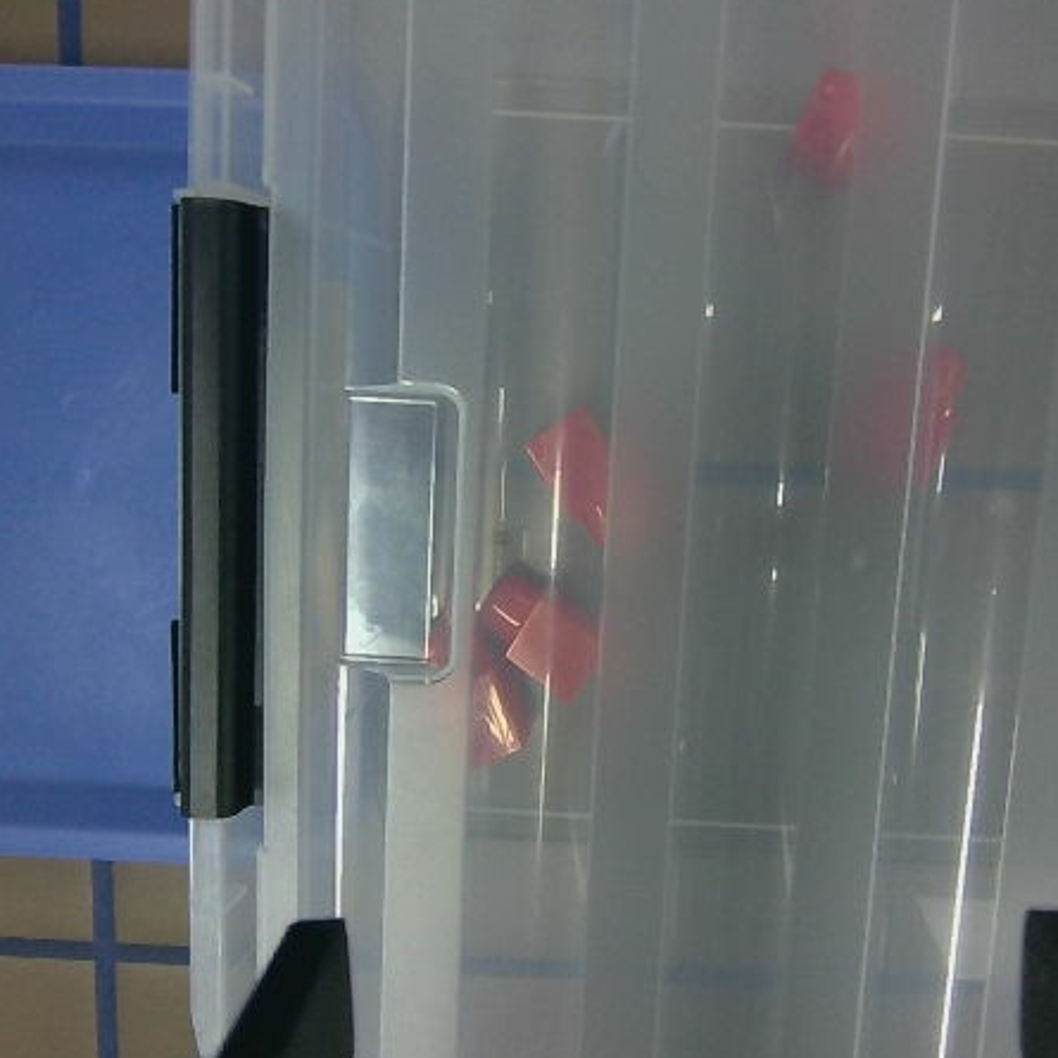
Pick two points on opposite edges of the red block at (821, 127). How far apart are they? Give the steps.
True size ~ 1.5 cm
Opposite edges: (796, 123), (855, 133)
Size in pixels = sqrt((855 - 796)**2 + (133 - 123)**2) = 60 px
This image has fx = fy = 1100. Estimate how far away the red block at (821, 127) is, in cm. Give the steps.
Distance from the camera = focal length * true size / size in pixels = 1100 * 1.5 / 60 = 27.5 cm
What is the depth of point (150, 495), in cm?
48.2
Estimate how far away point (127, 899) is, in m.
0.51
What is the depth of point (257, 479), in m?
0.31
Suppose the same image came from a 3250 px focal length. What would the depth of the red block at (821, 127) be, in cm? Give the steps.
Distance from the camera = focal length * true size / size in pixels = 3250 * 1.5 / 60 = 81.2 cm
